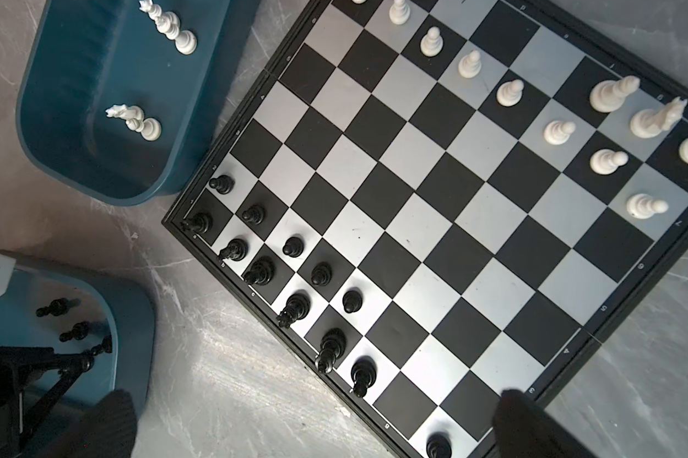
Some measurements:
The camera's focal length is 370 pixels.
(1) Say whether the glossy black chessman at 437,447 appears up or down from the board at 492,252 in the image.
Solution: down
(2) if the glossy black chessman stays where it is, does the gripper have to go left to line up with it? Return a boolean.
Solution: false
(3) Is the claw left of the board at 492,252? Return a boolean.
Solution: true
